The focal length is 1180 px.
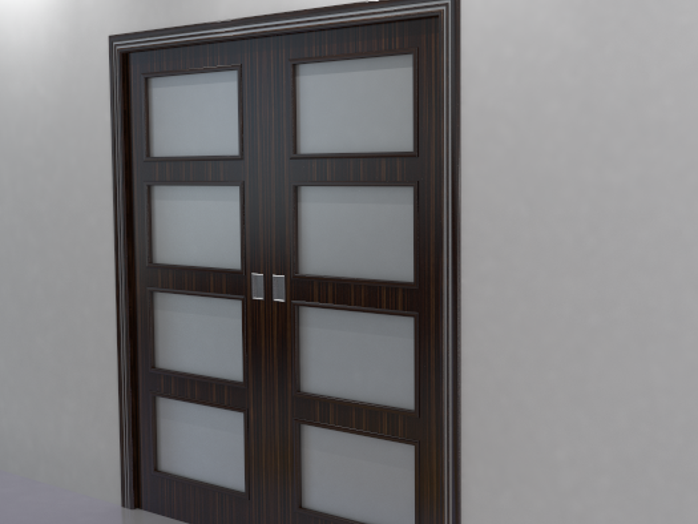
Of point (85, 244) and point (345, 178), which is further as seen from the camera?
point (85, 244)

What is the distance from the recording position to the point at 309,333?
444 cm

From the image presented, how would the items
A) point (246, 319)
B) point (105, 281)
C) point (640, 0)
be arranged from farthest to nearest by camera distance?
1. point (105, 281)
2. point (246, 319)
3. point (640, 0)

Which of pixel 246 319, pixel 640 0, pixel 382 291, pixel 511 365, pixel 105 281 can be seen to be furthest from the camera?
pixel 105 281

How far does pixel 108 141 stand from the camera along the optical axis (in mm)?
5027

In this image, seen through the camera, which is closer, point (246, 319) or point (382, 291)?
point (382, 291)

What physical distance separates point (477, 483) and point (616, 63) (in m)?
1.43

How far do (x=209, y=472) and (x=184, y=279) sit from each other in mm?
804

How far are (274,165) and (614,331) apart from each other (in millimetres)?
1473

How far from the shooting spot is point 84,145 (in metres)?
5.13

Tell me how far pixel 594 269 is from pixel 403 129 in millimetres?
855

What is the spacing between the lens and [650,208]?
3.54 meters

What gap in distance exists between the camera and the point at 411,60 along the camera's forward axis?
13.3 feet

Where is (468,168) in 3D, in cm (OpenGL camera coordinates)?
(39, 31, -391)

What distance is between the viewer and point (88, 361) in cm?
523

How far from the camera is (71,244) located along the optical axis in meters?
5.24

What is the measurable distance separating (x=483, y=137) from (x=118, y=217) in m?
1.83

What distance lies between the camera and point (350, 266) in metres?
4.29

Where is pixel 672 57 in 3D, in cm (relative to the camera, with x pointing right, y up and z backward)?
(91, 58, -346)

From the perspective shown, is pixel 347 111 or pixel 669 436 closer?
pixel 669 436

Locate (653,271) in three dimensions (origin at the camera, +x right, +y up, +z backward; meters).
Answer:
(0.88, -0.03, -3.54)

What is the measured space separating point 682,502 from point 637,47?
1326 millimetres

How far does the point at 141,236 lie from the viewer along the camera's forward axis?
4.97 metres
